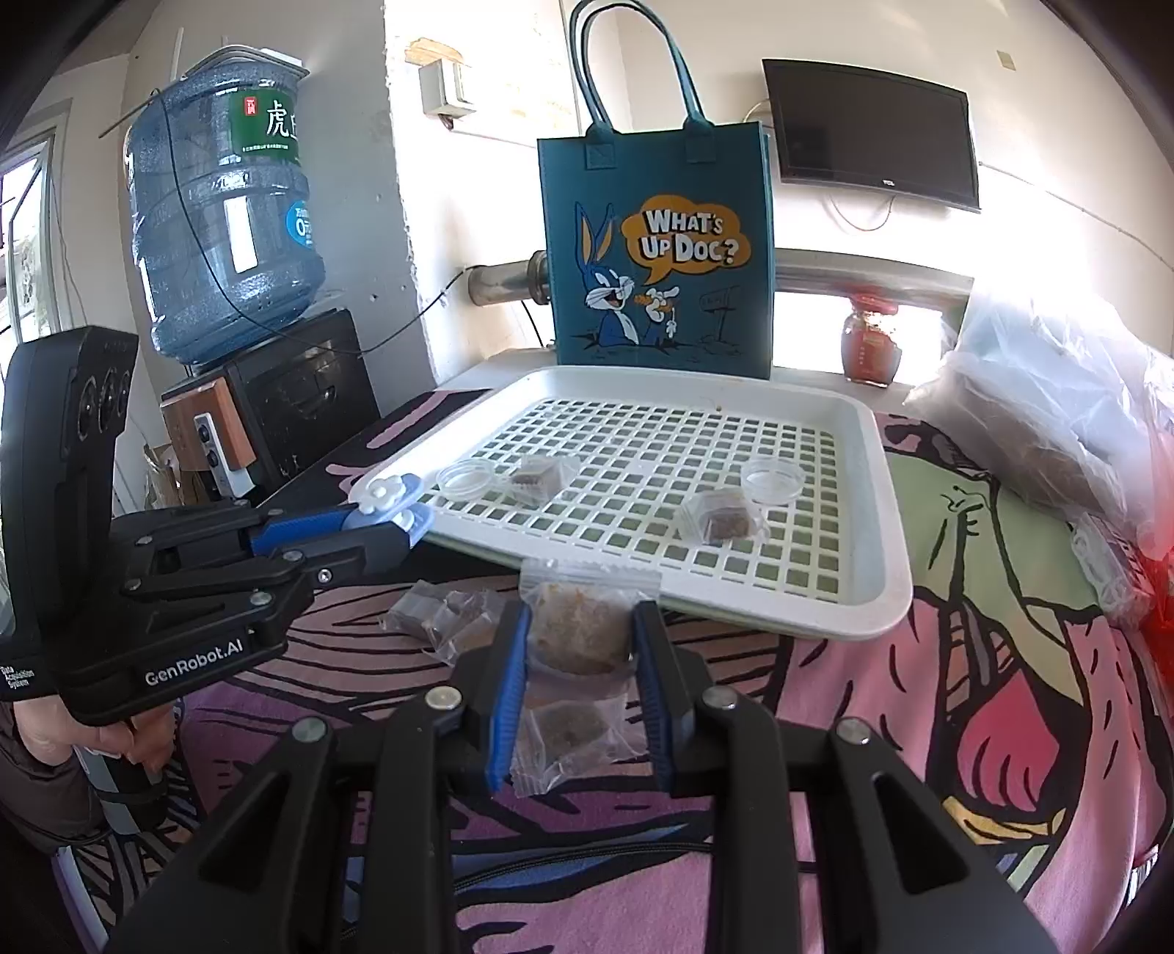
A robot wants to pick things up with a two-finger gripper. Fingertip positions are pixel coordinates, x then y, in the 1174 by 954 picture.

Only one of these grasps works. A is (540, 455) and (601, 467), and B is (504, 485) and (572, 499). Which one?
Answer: B

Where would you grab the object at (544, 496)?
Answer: [[499, 476], [585, 507]]

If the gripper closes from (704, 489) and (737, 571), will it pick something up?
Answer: Yes

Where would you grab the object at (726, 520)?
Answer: [[662, 503], [789, 539]]

